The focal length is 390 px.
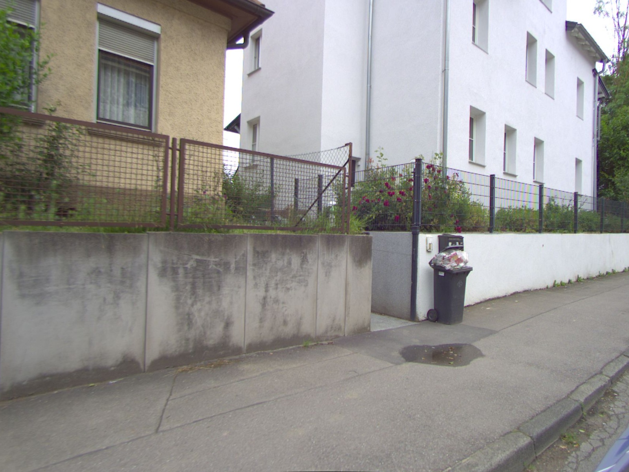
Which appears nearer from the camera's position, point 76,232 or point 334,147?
point 76,232

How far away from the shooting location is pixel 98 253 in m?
3.31

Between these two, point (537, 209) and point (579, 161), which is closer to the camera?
point (537, 209)

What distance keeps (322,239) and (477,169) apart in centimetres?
637

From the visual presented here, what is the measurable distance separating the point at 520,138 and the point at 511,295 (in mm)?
5320

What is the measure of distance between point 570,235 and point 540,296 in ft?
11.3

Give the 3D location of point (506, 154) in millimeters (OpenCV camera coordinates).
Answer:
(5640, -2303, 11190)

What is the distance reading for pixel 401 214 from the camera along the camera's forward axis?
7.54m

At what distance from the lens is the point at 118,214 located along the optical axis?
3.53 meters

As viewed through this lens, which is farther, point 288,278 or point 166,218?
point 288,278

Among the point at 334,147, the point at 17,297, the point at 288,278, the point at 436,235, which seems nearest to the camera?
the point at 17,297

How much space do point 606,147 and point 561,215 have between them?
10171mm

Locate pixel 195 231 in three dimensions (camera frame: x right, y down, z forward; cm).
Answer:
(-121, -5, 403)

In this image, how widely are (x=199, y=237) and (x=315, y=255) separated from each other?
4.85 feet

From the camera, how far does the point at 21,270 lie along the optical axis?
300 cm

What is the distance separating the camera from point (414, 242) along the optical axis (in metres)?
6.25

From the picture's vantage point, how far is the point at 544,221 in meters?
10.3

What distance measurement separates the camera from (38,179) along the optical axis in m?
4.91

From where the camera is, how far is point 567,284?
9.69 m

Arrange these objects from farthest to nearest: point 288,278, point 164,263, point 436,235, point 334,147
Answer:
point 334,147
point 436,235
point 288,278
point 164,263

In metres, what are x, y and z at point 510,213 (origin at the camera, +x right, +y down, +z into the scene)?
(5.26, -0.59, 10.25)

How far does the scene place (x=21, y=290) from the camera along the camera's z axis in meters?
3.00

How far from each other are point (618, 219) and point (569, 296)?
31.6 ft
